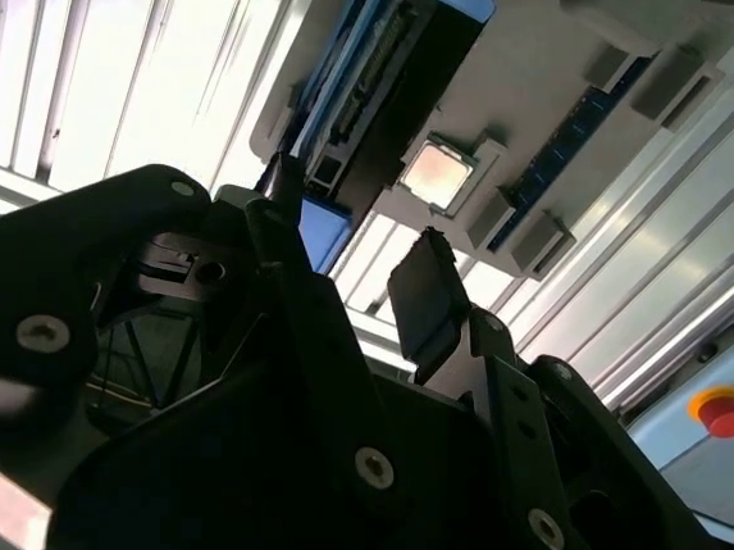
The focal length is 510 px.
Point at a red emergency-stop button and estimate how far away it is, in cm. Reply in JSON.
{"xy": [712, 405], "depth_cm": 36.2}
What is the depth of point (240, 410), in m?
0.073
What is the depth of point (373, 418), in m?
0.071
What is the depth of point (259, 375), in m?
0.080
